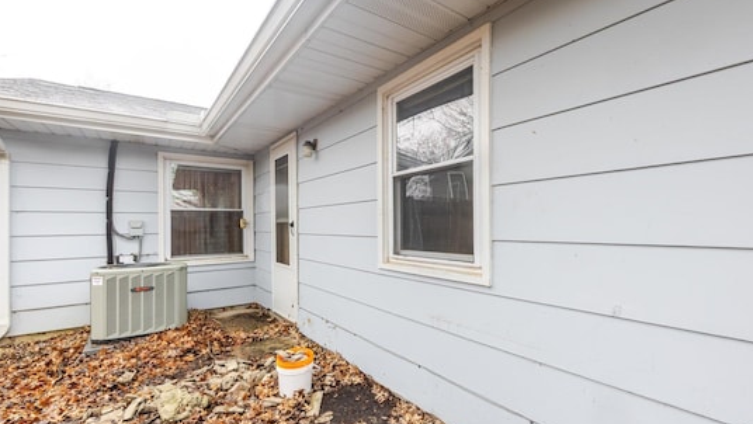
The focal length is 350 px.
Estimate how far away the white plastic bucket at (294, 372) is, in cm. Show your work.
Edges: (293, 347), (293, 396)
True span ≈ 34.4 cm
Span in the image = 396 - 347 = 49 px
Distance = focal length × true span / span in the image = 350 × 34.4 / 49 = 245.7 cm
